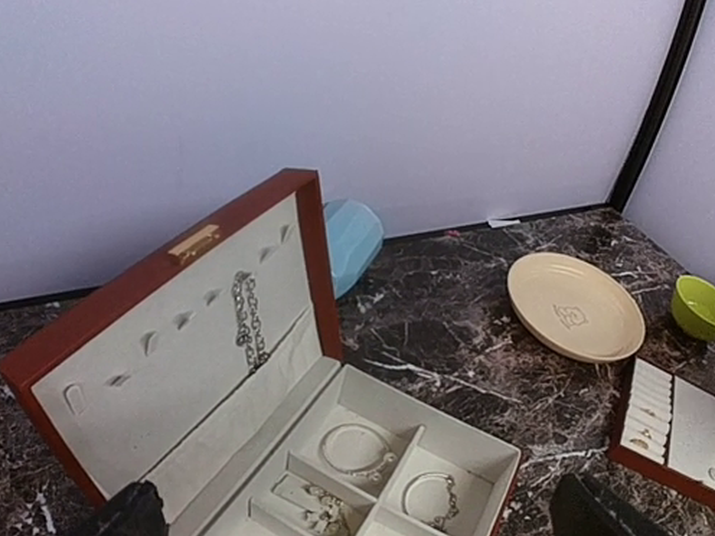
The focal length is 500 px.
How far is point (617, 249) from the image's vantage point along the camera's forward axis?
2.512ft

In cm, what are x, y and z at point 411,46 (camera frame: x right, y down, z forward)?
(6.3, -25.4, 52.8)

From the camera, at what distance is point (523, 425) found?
462 millimetres

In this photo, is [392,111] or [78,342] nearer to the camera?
[78,342]

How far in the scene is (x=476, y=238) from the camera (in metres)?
0.71

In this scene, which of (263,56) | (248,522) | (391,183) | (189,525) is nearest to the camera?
(189,525)

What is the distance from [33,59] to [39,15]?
0.04 meters

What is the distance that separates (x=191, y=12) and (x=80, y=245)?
0.28 metres

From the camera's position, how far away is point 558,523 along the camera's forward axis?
9.0 centimetres

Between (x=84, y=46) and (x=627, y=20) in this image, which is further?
(x=627, y=20)

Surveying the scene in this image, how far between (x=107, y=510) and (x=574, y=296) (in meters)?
0.65

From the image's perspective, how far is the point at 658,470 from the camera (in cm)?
41.1

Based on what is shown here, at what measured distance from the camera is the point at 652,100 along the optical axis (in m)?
0.80

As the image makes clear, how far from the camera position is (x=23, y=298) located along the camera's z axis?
0.49 metres

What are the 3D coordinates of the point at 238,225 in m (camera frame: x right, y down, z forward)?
(-0.069, -0.024, 0.281)

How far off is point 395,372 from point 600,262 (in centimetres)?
43.0

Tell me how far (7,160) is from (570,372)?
2.113 feet

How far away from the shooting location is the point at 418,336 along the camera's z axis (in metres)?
0.54

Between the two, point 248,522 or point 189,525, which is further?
point 248,522

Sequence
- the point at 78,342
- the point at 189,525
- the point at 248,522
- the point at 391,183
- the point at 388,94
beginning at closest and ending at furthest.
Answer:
the point at 78,342 → the point at 189,525 → the point at 248,522 → the point at 388,94 → the point at 391,183

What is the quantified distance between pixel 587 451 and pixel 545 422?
0.179ft

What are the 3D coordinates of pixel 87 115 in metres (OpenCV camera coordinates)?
(-0.260, -0.145, 0.412)

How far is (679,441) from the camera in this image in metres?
0.43
